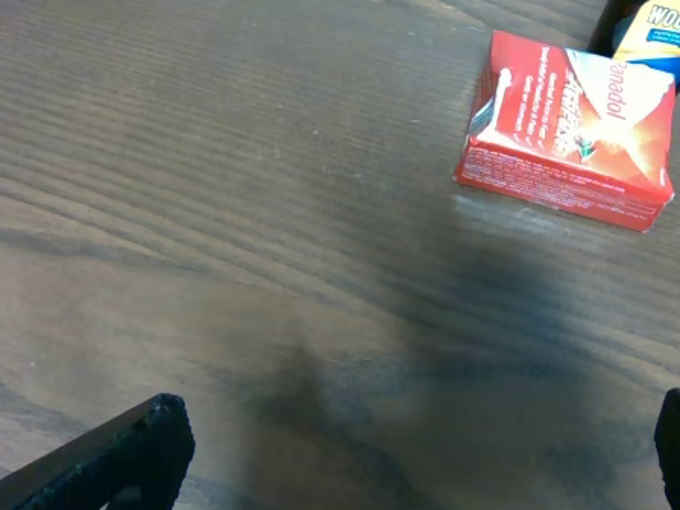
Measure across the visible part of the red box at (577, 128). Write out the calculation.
True size ≈ 7.1 cm
Edges: (558, 207), (596, 55)
Size in pixels = √((596 - 558)² + (207 - 55)²) = 157 px
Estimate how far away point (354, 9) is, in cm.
27.5
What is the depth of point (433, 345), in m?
0.188
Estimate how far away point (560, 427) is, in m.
0.177
